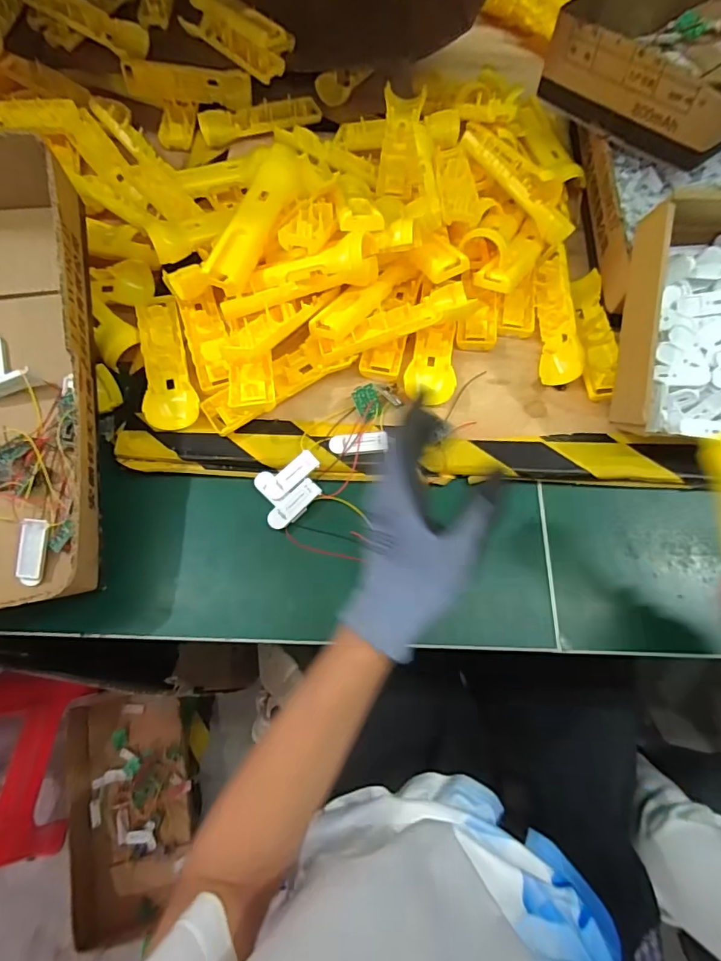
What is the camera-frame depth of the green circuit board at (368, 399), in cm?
48.5
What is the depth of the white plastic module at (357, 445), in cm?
47.1
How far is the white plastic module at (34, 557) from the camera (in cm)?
42.1
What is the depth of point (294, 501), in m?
0.46
